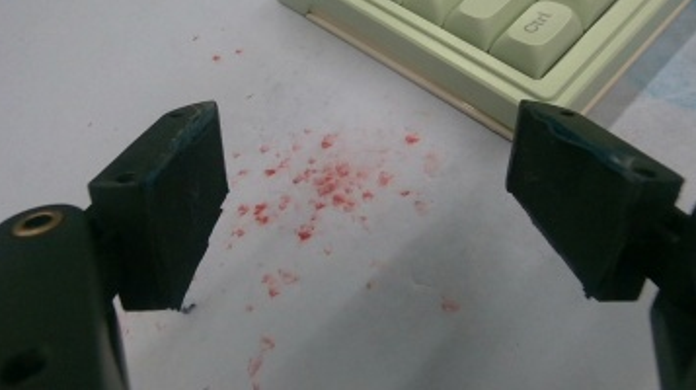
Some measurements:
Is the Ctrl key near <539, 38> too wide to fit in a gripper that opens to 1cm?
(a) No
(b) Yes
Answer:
(b)
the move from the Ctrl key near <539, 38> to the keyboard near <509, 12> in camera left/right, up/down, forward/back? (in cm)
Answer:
left: 0.5cm, up: 1.1cm, forward: 1.0cm
